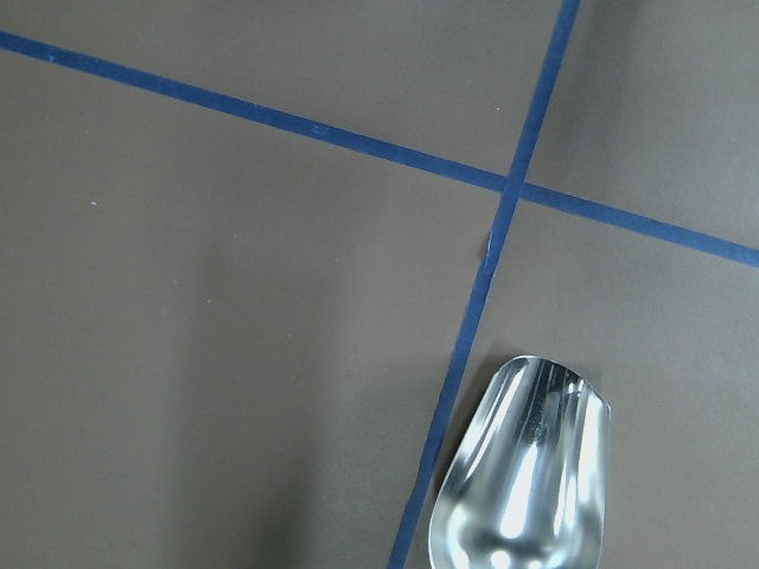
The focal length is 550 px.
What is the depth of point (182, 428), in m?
0.343
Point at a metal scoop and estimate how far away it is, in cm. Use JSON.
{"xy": [520, 500], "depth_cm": 32.6}
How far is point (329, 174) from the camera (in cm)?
32.9
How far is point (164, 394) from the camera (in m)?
0.341
